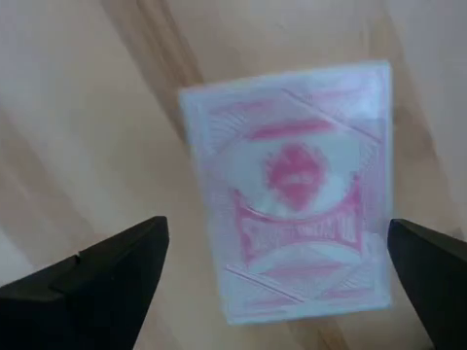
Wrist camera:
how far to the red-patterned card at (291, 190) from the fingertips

1.5cm

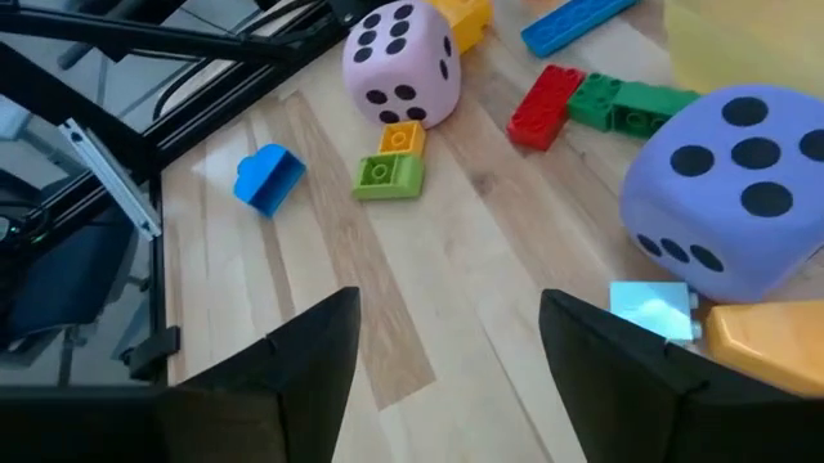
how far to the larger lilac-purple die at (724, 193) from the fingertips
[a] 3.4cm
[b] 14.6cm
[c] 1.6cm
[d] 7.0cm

[b] 14.6cm

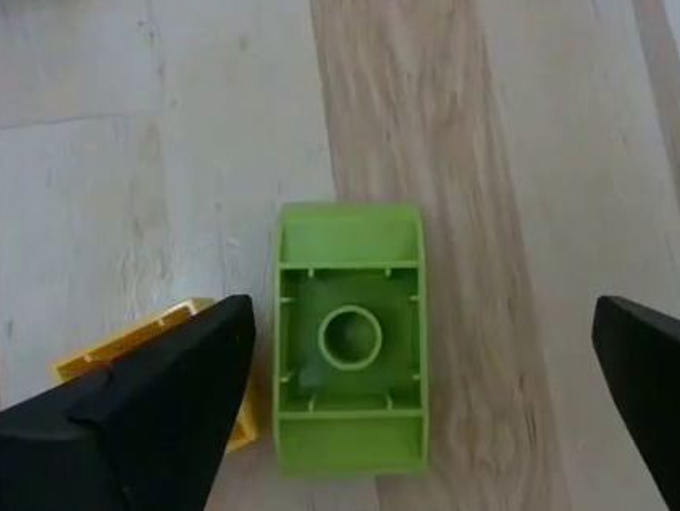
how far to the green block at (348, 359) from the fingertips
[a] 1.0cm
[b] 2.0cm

[b] 2.0cm

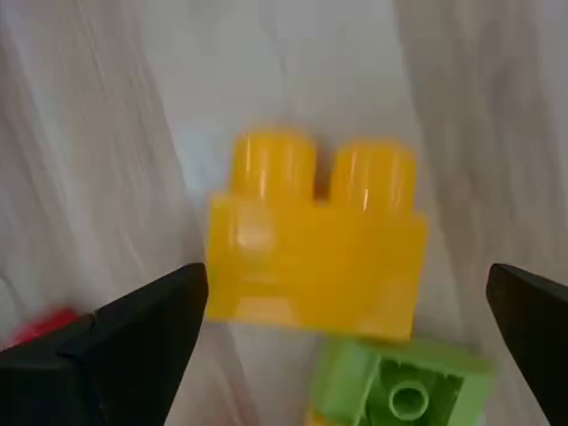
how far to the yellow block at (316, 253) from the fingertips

1.4cm

